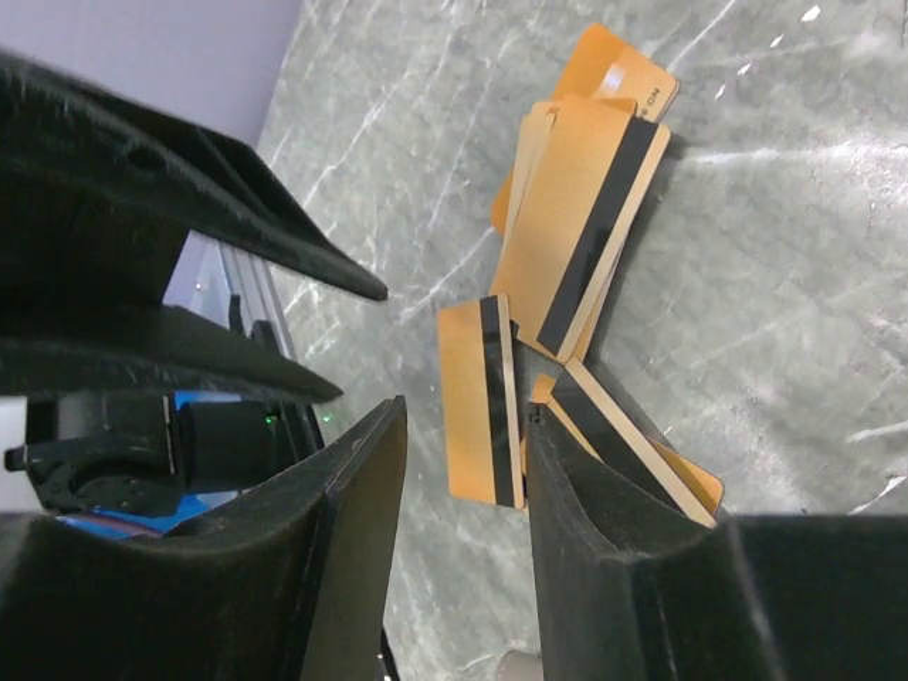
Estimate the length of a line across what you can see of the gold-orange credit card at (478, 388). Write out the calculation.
Actual size ≈ 8.6 cm
Edge pixels: (472, 301), (487, 503)
Size in pixels = √((487 - 472)² + (503 - 301)²) = 203 px
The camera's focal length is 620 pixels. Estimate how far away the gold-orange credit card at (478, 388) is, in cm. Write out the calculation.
Distance from the camera = focal length · actual size / size in pixels = 620 · 8.6 / 203 = 26.3 cm
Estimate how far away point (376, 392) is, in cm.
34.5
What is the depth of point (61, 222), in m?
0.175
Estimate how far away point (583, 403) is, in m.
0.214
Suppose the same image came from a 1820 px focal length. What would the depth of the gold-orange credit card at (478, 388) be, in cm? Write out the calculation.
Distance from the camera = focal length · actual size / size in pixels = 1820 · 8.6 / 203 = 77.1 cm
